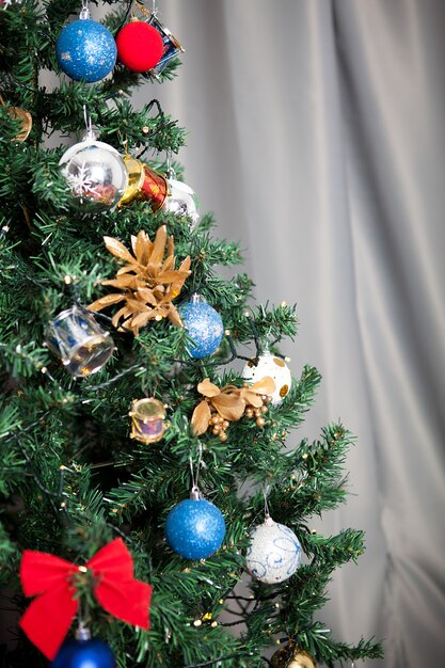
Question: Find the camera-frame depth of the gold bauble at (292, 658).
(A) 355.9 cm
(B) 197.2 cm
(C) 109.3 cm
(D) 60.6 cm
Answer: C

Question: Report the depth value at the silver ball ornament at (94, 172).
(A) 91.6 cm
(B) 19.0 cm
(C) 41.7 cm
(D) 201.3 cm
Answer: A

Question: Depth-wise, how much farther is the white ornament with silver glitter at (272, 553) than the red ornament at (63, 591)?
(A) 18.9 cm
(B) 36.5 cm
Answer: A

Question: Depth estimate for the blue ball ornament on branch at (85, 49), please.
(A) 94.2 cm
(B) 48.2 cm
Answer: A

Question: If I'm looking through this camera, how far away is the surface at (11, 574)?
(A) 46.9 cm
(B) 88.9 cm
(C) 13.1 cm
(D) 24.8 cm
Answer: B

